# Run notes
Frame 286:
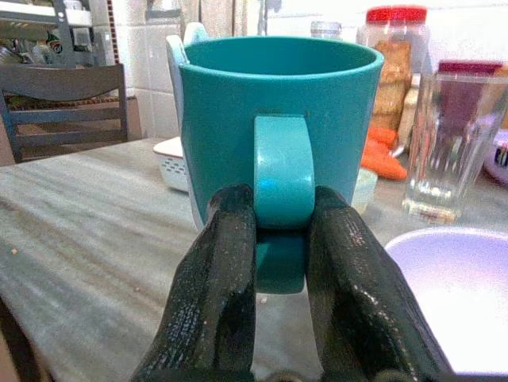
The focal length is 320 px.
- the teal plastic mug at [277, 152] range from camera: 3.2 in.
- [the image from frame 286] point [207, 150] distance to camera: 4.3 in.
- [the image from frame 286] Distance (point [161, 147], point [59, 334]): 9.4 in.
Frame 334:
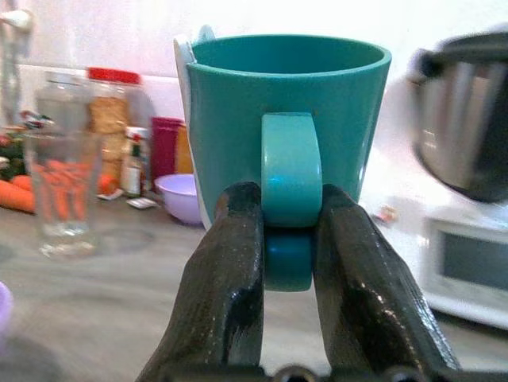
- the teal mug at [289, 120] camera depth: 3.6 in.
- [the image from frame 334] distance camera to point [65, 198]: 14.7 in.
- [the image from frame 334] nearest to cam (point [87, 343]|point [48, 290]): Point [87, 343].
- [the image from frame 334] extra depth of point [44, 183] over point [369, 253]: 11.8 in.
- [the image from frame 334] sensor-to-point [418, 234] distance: 14.4 in.
